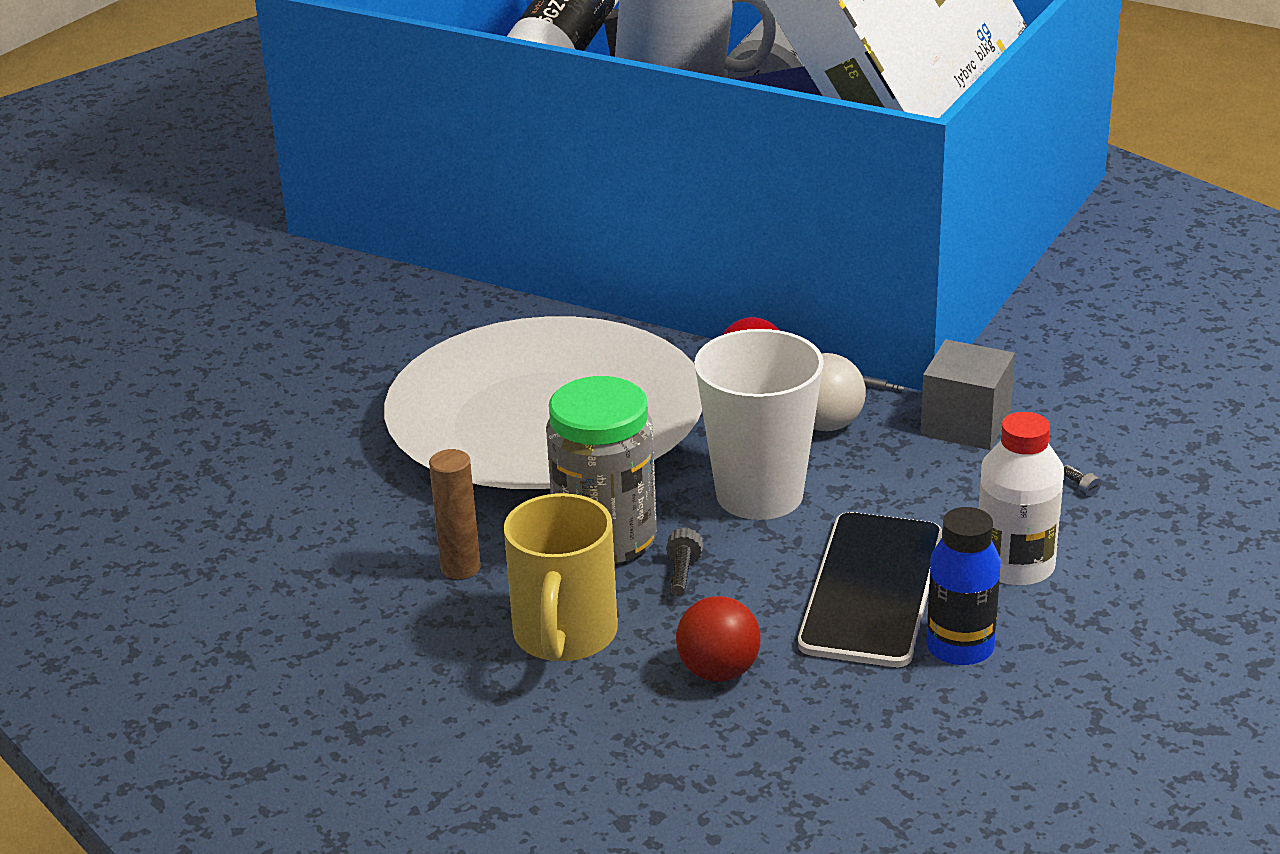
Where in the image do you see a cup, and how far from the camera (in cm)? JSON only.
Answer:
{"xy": [759, 425], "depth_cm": 138.7}

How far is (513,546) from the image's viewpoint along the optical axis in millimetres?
1289

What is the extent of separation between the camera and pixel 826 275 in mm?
1561

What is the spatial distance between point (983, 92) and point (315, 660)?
621 mm

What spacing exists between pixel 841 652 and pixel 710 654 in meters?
0.092

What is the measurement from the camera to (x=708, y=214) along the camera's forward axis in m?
1.587

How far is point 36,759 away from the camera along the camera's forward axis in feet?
4.141

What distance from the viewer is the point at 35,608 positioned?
4.551 feet

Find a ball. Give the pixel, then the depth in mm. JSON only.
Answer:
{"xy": [718, 638], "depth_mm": 1268}

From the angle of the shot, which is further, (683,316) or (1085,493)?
(683,316)

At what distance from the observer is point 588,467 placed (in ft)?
4.442

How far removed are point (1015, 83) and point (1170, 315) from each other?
0.235 m

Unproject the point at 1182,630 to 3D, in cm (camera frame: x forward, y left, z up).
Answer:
(132.5, -34.4, -12.9)

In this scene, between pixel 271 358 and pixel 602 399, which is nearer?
pixel 602 399

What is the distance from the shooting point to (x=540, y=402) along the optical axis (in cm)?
157.0

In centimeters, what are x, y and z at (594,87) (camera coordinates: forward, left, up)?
(157.9, 3.4, 25.6)

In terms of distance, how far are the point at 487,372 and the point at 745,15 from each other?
1.740 ft

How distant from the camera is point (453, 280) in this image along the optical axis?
1.740 m

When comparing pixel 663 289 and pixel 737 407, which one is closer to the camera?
pixel 737 407
